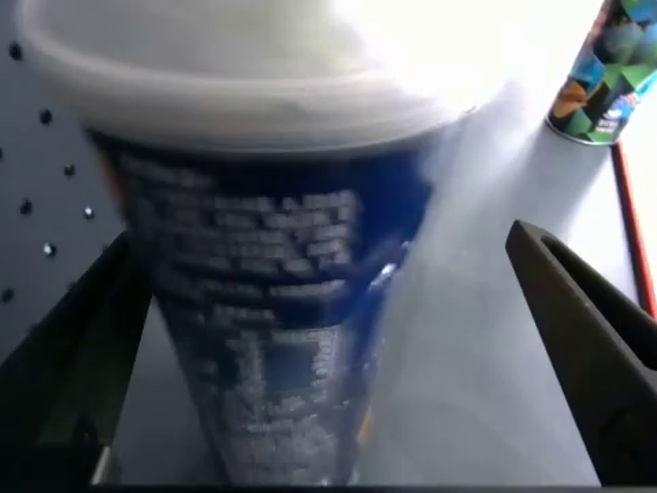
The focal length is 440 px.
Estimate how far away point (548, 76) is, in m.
0.491
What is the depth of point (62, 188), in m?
0.197
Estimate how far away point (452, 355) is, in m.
0.251
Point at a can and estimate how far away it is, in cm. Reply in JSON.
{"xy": [641, 28], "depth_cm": 32.8}
